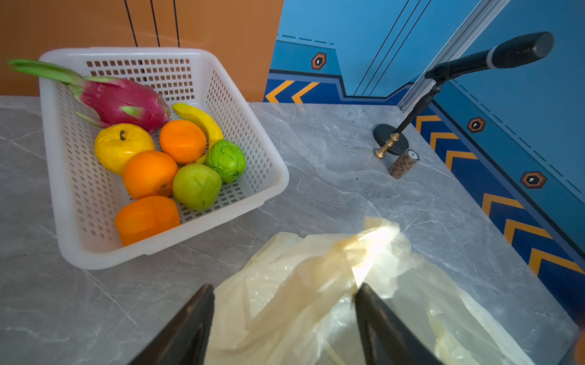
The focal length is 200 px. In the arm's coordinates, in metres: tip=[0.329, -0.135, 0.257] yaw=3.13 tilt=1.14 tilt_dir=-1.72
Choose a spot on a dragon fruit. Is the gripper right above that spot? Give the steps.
Dragon fruit: at (124, 100)
Going straight down, the gripper lands at: (234, 329)
Offset right in the image ≈ -0.223 m
Offset up in the image ≈ 0.272 m
Image right, in the arm's axes = (cos(yaw), sin(yaw)) = (cos(3.13), sin(3.13)) = (-1.000, 0.012)
Image up, in the arm's axes = (-sin(yaw), cos(yaw)) = (-0.012, -1.000)
Move = offset right · image right + offset up · image up = -0.223 · (-1.000, 0.012) + 0.272 · (-0.012, -1.000) = (0.220, -0.275) m
New position = tip + move = (0.329, -0.135) + (0.220, -0.275) = (0.549, -0.410) m
Length of the move = √(0.220² + (-0.275)²) = 0.352 m
Lined up (within 0.02 m)? 0.352 ≥ 0.02, so no
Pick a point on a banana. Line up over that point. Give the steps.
Banana: at (200, 120)
Going straight down, the gripper lands at: (234, 329)
Offset right in the image ≈ -0.123 m
Offset up in the image ≈ 0.324 m
Image right, in the arm's axes = (cos(yaw), sin(yaw)) = (cos(3.13), sin(3.13)) = (-1.000, 0.012)
Image up, in the arm's axes = (-sin(yaw), cos(yaw)) = (-0.012, -1.000)
Move = offset right · image right + offset up · image up = -0.123 · (-1.000, 0.012) + 0.324 · (-0.012, -1.000) = (0.119, -0.325) m
New position = tip + move = (0.329, -0.135) + (0.119, -0.325) = (0.448, -0.460) m
Length of the move = √(0.119² + (-0.325)²) = 0.346 m
Lined up to begin with (within 0.02 m)? 0.346 ≥ 0.02, so no
